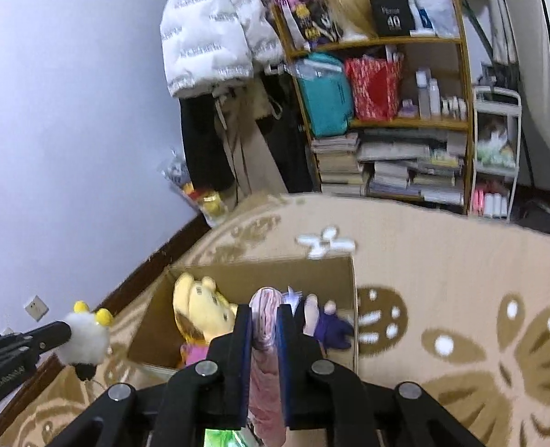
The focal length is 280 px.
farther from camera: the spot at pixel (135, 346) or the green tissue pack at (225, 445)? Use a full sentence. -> Of the spot at pixel (135, 346) and the green tissue pack at (225, 445), the one farther from the camera is the spot at pixel (135, 346).
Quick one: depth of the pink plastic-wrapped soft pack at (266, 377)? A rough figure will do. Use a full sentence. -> The distance from the camera to the pink plastic-wrapped soft pack at (266, 377) comes out to 11 centimeters.
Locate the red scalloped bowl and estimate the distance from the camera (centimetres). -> I can't find the red scalloped bowl in this picture.
